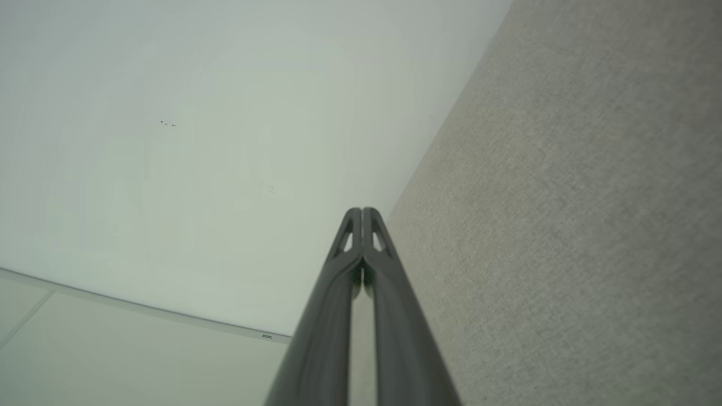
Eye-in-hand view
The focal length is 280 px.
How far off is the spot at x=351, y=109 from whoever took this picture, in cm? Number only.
57.8
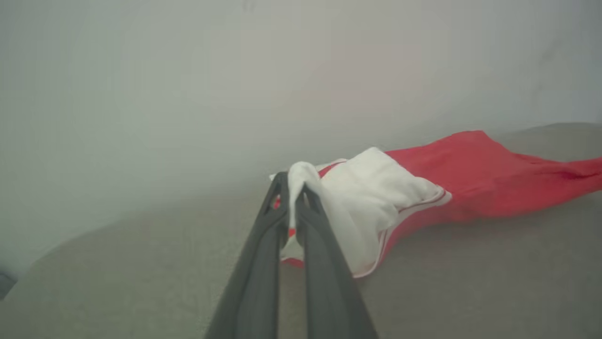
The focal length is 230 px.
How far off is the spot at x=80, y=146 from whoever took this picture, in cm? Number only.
43.8
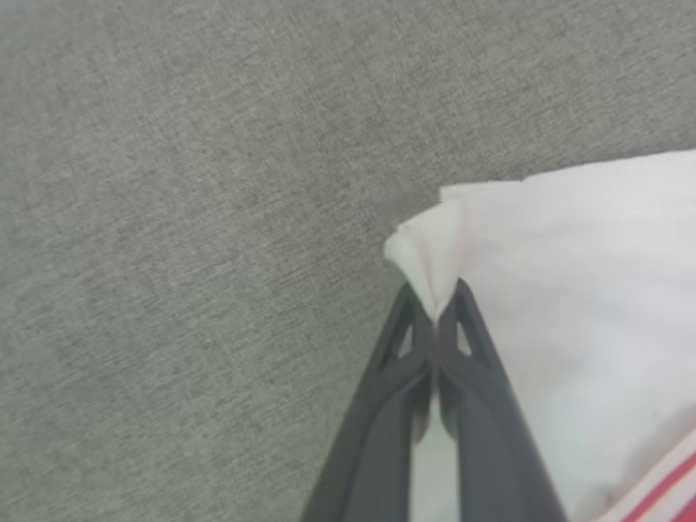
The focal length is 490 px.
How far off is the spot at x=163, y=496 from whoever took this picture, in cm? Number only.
14.5
